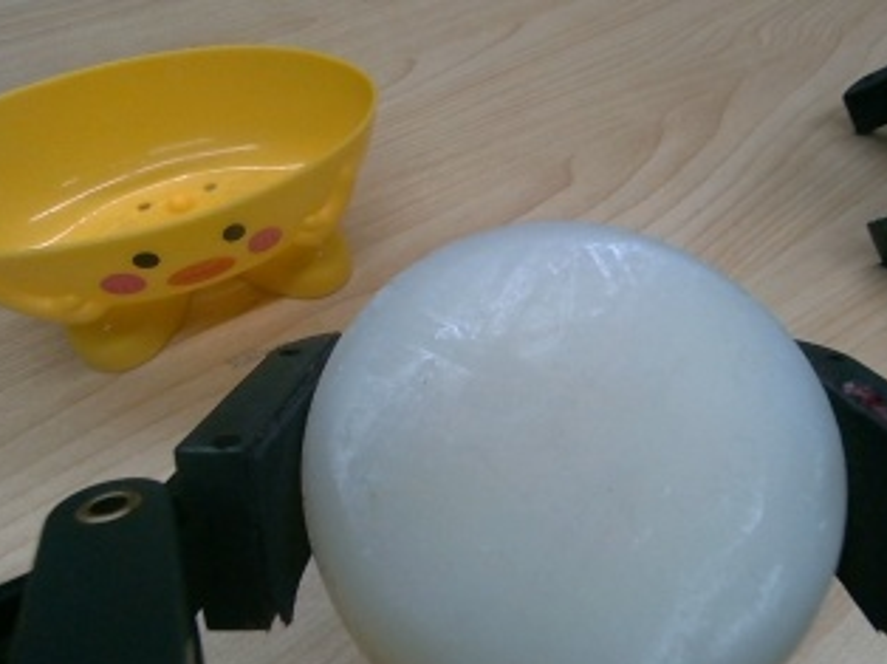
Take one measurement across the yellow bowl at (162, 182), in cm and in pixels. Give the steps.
Physical size ≈ 8.0 cm
Edges: (104, 66), (180, 332)
Size in the image = √((180 − 104)² + (332 − 66)²) = 277 px
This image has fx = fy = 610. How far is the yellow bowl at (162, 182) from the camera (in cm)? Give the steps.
Depth = focal length × physical size / size in the image = 610 × 8.0 / 277 = 17.6 cm
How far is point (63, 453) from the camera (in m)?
0.168
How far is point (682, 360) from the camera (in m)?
0.071
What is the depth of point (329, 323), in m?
0.198
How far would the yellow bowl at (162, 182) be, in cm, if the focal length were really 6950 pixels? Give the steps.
Depth = focal length × physical size / size in the image = 6950 × 8.0 / 277 = 200.7 cm
